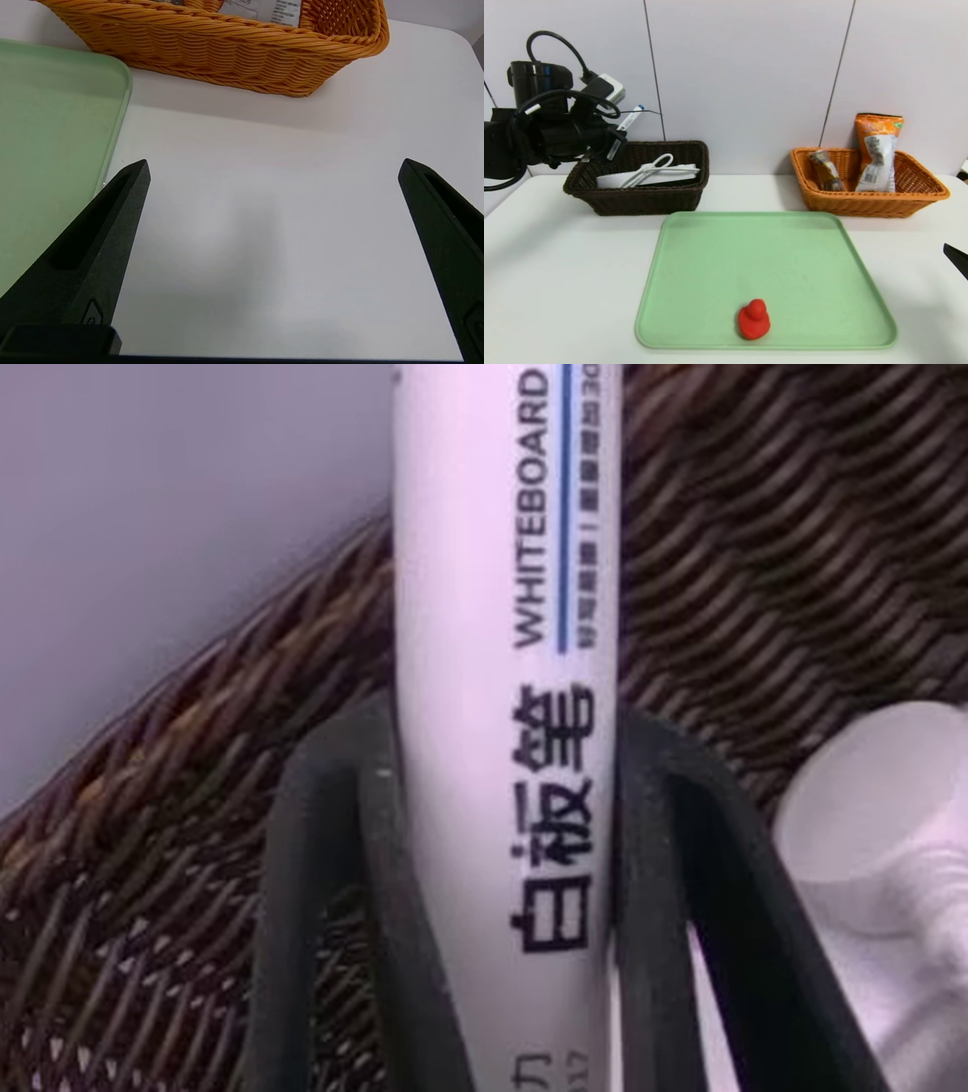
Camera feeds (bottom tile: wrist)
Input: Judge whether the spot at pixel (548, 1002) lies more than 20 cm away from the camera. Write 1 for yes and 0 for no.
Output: 0
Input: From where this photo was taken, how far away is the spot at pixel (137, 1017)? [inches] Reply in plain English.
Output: In camera coordinates, the spot at pixel (137, 1017) has a depth of 10.9 in.
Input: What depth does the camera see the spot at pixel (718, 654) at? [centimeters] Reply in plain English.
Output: Relative to the camera, the spot at pixel (718, 654) sits at a depth of 28.1 cm.
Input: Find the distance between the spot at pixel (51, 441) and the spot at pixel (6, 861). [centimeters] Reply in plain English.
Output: Going straight from the spot at pixel (51, 441) to the spot at pixel (6, 861) covers 7.3 cm.
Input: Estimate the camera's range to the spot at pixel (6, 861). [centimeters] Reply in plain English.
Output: The estimated depth of the spot at pixel (6, 861) from the camera is 25.9 cm.
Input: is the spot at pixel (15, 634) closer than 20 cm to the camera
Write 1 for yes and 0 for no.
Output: 0
